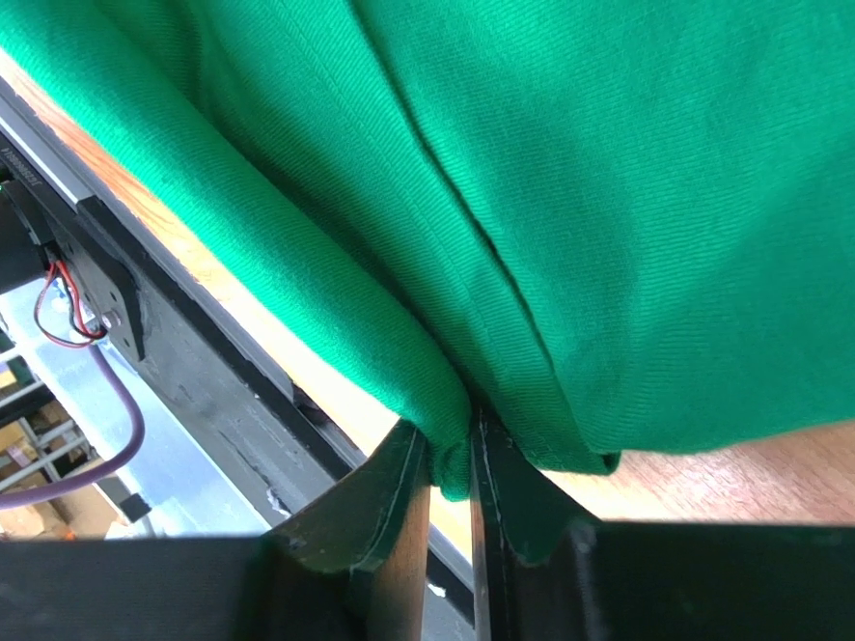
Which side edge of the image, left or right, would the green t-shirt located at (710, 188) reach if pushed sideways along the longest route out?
Left.
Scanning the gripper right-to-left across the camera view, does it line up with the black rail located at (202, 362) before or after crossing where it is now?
After.
